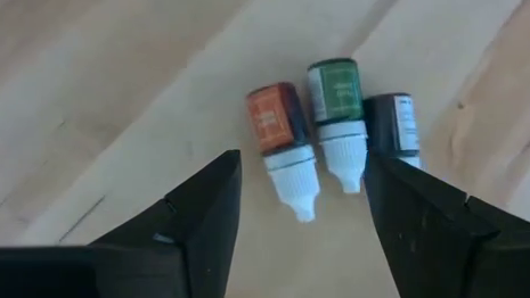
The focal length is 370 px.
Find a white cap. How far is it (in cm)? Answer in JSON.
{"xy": [342, 137], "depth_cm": 12.9}
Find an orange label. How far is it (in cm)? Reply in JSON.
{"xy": [269, 116], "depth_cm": 12.7}
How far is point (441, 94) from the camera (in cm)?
15.5
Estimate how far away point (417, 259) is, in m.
0.081
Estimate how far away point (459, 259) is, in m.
0.066
